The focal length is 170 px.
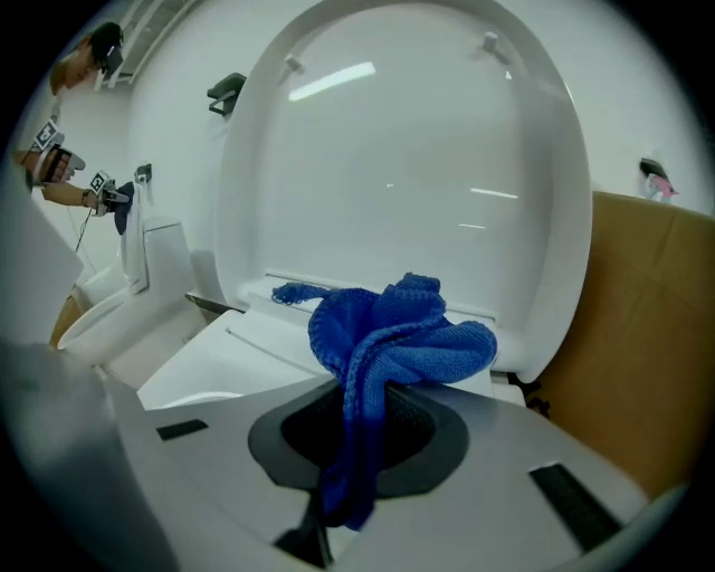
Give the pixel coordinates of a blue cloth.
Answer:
(391, 330)

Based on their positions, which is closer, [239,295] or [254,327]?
[254,327]

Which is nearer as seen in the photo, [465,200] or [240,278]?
[465,200]

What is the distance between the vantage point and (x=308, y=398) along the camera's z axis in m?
0.066

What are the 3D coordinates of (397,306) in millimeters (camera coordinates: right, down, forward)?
(20, 13, 100)

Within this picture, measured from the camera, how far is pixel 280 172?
186 millimetres

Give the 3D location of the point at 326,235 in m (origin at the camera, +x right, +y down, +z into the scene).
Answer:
(-0.043, -0.060, 0.189)

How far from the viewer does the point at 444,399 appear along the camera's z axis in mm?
64

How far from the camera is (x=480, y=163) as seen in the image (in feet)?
0.391

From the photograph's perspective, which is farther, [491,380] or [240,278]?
[240,278]

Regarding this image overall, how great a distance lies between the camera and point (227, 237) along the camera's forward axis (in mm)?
196

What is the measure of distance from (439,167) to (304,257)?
0.602 feet

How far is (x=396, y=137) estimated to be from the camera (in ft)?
0.453

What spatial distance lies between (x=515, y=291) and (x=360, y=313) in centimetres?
15.4

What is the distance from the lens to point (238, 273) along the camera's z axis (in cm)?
21.6

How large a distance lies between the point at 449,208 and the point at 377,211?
0.072 m

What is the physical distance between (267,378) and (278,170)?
0.251 metres

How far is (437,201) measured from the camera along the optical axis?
0.472 feet
